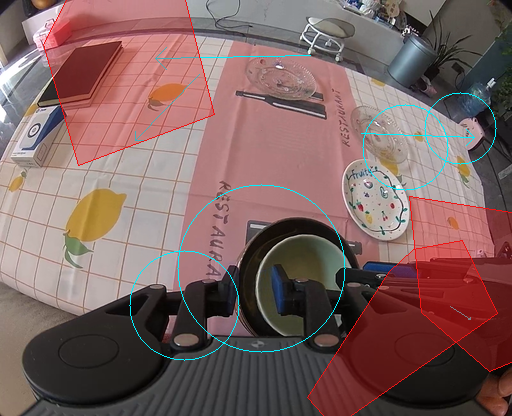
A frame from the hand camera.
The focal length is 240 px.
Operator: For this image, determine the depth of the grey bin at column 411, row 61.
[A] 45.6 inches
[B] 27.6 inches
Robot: A
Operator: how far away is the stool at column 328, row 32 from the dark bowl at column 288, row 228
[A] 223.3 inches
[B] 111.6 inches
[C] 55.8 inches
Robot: C
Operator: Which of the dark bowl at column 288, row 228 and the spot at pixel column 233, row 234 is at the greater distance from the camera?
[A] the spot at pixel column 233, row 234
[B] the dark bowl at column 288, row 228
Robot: A
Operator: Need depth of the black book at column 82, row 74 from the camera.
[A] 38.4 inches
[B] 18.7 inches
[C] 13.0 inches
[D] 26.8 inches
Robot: C
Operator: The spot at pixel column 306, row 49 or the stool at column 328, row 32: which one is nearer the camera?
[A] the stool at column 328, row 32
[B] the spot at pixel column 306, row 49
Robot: A
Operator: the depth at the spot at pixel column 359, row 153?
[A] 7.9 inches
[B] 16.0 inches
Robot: B
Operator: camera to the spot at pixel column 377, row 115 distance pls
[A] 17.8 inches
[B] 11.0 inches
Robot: A
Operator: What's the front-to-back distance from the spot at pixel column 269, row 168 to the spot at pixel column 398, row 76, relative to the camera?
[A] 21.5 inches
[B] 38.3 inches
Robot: B
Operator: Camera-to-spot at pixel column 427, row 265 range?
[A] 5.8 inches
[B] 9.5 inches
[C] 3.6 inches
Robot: A
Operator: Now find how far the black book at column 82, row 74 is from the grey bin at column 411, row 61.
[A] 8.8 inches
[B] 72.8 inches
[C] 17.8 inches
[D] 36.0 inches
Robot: B
